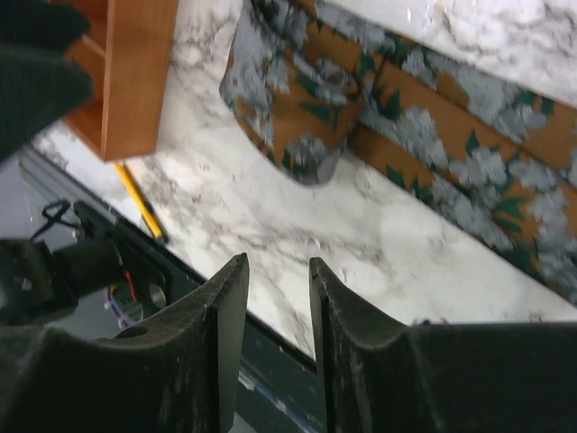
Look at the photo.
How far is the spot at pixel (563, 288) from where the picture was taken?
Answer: roughly 16.4 cm
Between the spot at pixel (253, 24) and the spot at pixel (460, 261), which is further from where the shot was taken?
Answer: the spot at pixel (460, 261)
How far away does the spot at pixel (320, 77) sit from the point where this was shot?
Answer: roughly 15.1 cm
